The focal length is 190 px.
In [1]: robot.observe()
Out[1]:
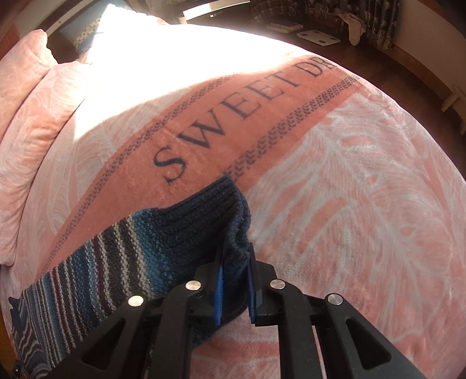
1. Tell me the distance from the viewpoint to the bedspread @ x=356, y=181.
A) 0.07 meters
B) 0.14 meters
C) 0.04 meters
B)
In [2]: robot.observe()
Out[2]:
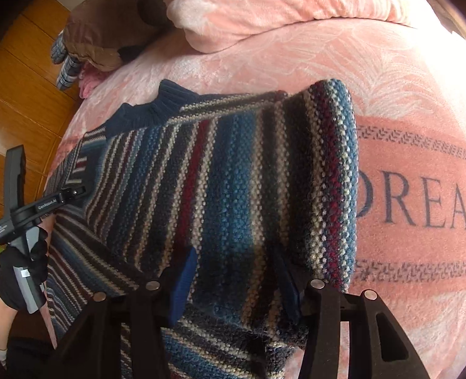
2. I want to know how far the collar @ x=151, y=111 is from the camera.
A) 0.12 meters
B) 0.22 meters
B)
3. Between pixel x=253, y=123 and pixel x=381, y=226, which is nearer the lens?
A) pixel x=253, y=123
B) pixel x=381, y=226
B)
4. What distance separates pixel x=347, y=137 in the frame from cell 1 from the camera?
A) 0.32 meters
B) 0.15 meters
B)
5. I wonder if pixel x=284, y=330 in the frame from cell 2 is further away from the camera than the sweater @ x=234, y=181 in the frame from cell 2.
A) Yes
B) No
B)
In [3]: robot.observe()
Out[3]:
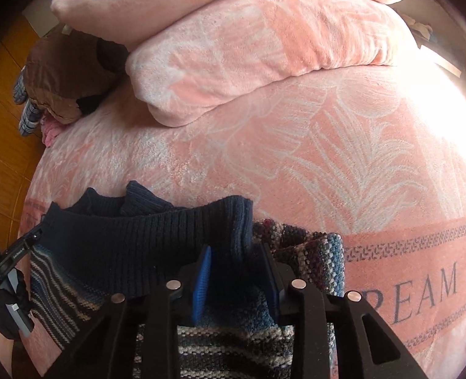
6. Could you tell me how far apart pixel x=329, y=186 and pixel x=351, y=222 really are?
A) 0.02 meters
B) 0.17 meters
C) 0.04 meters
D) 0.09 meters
C)
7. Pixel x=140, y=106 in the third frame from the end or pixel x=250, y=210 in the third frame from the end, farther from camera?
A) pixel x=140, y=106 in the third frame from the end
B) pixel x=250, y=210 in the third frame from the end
A)
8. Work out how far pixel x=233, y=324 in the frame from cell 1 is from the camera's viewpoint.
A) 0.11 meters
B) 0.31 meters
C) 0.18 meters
A)
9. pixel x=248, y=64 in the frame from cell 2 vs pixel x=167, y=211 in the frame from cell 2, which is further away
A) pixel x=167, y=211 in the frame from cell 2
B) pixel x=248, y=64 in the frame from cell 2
B)
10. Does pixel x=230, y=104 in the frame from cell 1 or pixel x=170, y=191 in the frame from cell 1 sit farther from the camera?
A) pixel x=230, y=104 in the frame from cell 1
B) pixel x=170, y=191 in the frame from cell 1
A)
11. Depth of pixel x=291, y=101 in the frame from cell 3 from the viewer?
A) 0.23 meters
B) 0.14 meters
A)
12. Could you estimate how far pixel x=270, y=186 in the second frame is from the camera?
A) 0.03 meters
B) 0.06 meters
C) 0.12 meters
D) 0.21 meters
C)
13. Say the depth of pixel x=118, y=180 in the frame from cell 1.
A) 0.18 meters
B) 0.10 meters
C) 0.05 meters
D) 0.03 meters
A)
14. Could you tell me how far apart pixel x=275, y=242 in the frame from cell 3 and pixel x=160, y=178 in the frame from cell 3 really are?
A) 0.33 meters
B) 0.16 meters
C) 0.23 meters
B)
